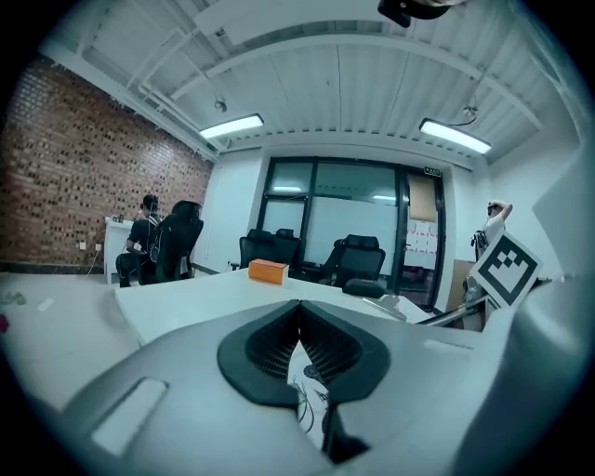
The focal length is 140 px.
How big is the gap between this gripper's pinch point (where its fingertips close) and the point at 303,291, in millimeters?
418

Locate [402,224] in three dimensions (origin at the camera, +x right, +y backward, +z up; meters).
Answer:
(1.770, -2.090, 0.155)

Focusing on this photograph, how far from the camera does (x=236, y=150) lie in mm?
2608

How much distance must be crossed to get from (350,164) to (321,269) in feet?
6.594

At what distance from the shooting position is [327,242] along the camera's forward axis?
237.3 centimetres

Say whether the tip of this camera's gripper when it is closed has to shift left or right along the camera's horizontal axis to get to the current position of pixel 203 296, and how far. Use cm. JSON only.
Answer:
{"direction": "left", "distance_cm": 25.7}

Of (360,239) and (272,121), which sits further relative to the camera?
(272,121)

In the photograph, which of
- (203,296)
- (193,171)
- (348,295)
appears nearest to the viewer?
(203,296)

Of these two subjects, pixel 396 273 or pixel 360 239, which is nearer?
pixel 360 239

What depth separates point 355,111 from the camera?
5.114 ft

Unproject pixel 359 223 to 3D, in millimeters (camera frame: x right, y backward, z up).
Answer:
(1031, -2287, 171)

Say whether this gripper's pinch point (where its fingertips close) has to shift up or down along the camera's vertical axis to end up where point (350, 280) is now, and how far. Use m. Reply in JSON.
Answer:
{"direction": "down", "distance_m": 0.139}

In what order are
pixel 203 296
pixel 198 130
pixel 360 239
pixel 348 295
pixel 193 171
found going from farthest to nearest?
pixel 193 171 → pixel 198 130 → pixel 360 239 → pixel 348 295 → pixel 203 296

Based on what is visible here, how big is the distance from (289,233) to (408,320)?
2081mm

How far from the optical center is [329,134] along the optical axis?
2.113 m

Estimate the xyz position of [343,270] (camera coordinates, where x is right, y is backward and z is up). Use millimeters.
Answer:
(468, -1413, -387)

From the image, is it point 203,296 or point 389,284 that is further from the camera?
point 389,284

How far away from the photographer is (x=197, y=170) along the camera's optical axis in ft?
7.956

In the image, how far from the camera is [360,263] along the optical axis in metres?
1.380

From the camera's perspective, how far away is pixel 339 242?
2.093m

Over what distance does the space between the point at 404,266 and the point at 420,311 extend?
216.6 centimetres

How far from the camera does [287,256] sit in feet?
7.203

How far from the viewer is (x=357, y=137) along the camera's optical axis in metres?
1.997

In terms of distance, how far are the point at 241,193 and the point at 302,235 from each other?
1.400 meters

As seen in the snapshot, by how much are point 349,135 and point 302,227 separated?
180.9 centimetres

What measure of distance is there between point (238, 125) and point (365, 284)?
2.387 meters

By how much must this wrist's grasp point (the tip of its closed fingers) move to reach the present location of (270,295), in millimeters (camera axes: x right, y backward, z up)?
(-99, -302, -140)
